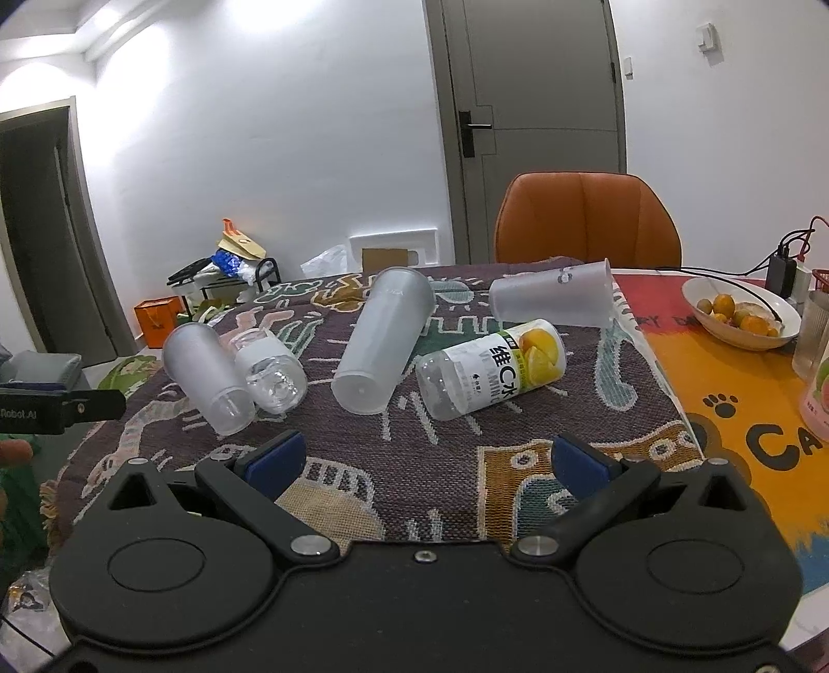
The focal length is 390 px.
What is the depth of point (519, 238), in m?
0.856
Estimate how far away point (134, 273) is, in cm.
223.3
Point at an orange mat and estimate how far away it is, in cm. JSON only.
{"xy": [746, 414], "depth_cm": 28.6}
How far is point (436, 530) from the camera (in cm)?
24.3
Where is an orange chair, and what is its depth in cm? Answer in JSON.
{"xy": [586, 223], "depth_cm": 87.6}
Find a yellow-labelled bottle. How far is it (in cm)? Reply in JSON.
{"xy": [492, 376], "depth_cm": 32.1}
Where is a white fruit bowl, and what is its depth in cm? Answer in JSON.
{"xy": [741, 311], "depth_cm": 40.8}
